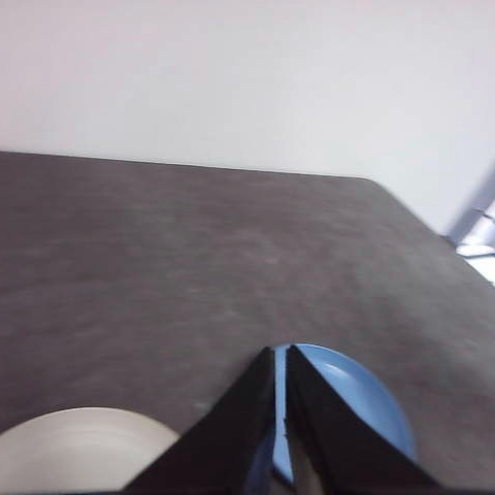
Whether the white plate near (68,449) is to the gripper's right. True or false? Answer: false
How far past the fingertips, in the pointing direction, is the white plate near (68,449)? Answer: about 8.2in
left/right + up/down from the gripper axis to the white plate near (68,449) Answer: 7.1in left, then 8.9in down
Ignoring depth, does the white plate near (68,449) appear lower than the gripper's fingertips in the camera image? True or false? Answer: true
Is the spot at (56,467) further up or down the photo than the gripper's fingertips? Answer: down
